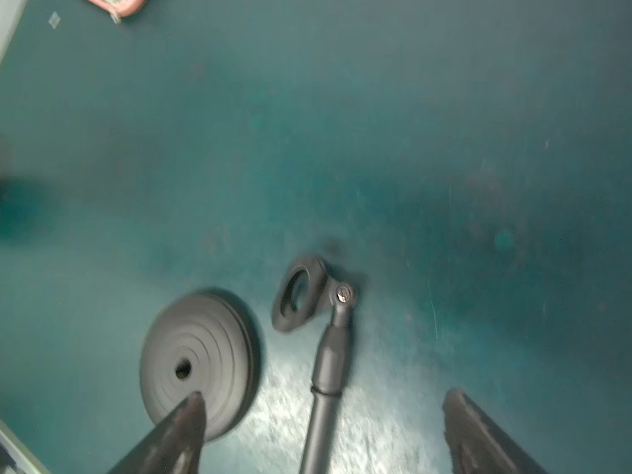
<question>In which direction and by how much should the end effector translate sideways to align with the rod seen at x=329, y=364, in inches?</question>
<answer>Right 0.3 inches</answer>
<question>Along the line the hand is pointing, how far ahead of the fingertips does the rod seen at x=329, y=364 lie, in inches?</question>
<answer>Approximately 3.5 inches</answer>
